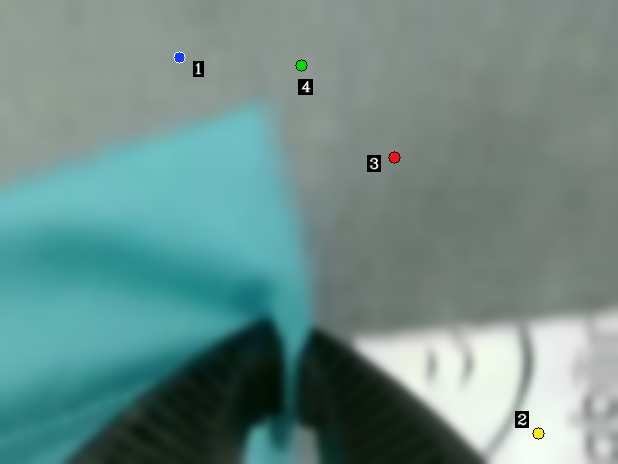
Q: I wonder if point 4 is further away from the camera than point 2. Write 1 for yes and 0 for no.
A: 1
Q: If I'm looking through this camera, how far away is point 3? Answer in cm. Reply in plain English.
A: 29.5cm.
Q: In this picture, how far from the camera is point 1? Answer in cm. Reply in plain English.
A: The camera is 30.8cm from point 1.
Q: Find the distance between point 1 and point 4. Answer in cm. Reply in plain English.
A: 5.6cm or so.
